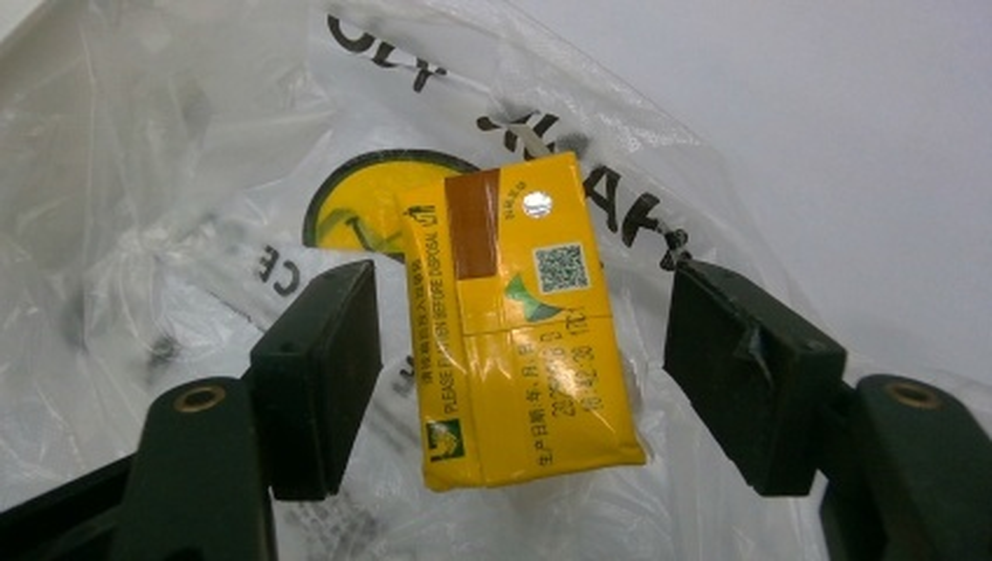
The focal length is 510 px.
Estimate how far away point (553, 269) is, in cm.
9.9
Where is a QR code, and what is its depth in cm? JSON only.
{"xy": [560, 260], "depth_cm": 10.0}
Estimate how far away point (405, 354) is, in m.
0.205
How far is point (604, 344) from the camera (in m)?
0.094
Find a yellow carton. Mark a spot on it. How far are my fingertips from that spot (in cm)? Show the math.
Where the fingertips would meet: at (535, 309), depth ≈ 11.2 cm
Yellow carton: at (522, 391), depth ≈ 9.3 cm
Forward = object depth - fingertip depth = 9.3 - 11.2 = -1.9 cm
Right of the fingertips ≈ -0.4 cm
Down from the fingertips ≈ 1.4 cm
Distance = sqrt(forward^2 + right^2 + down^2) = sqrt((-1.9)^2 + (-0.4)^2 + 1.4^2) = 2.4 cm
